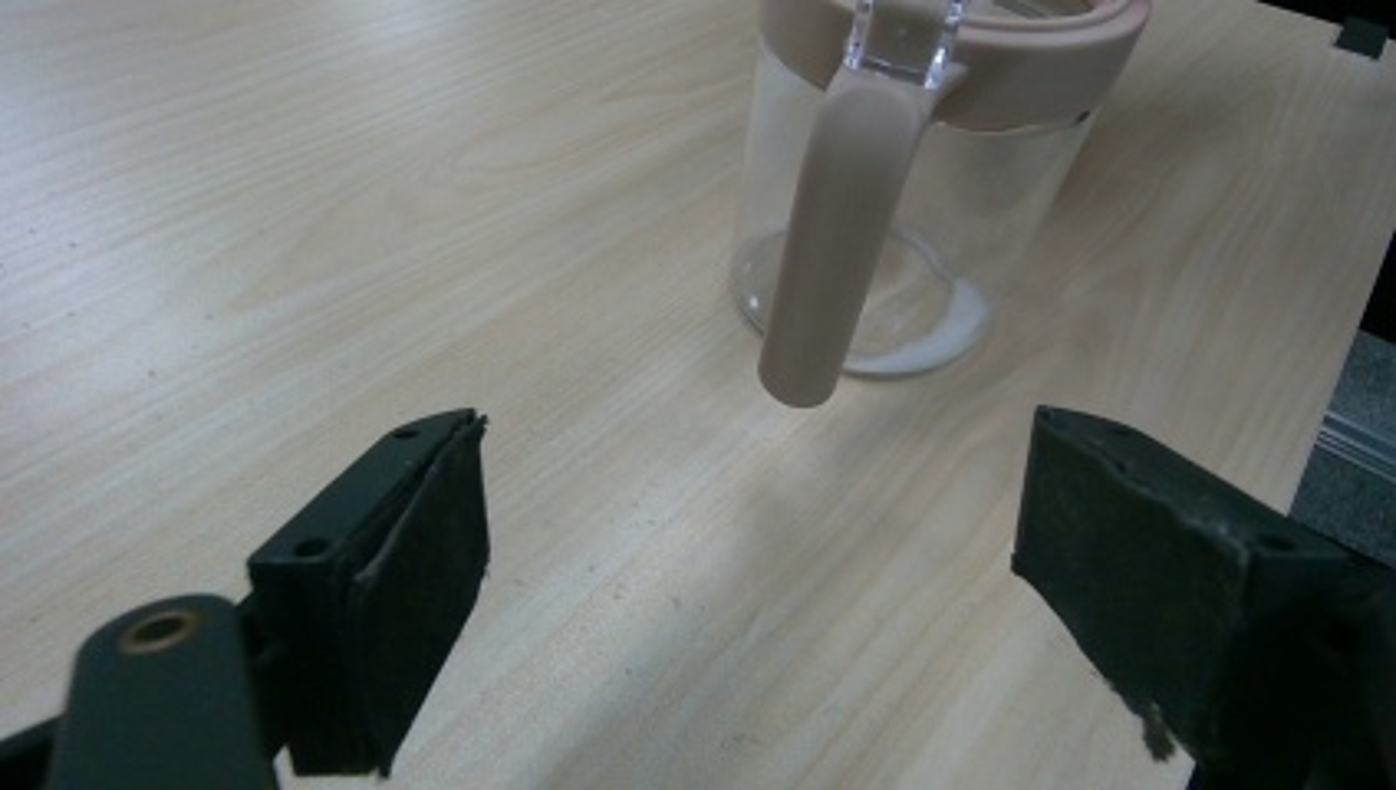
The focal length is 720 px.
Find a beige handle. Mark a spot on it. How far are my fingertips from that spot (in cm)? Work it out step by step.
Where the fingertips would meet: at (759, 442), depth ≈ 11.4 cm
Beige handle: at (874, 110), depth ≈ 11.8 cm
Ahead = object depth - fingertip depth = 11.8 - 11.4 = 0.4 cm
Right of the fingertips ≈ 1.9 cm
Down from the fingertips ≈ -5.5 cm
Distance = √(ahead² + right² + down²) = √(0.4² + 1.9² + (-5.5)²) = 5.8 cm
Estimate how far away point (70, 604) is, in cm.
14.2
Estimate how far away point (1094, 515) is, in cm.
8.1
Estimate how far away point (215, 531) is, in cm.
15.4
